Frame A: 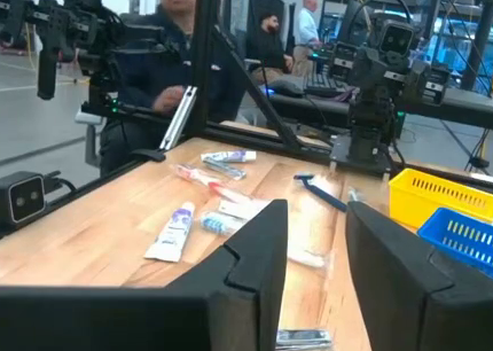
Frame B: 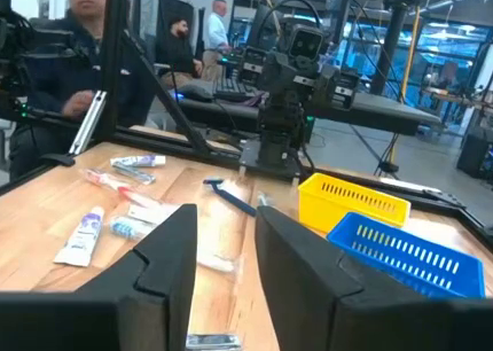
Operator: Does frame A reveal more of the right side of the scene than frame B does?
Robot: No
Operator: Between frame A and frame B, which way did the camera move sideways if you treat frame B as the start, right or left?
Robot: Left
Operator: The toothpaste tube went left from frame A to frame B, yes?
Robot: Yes
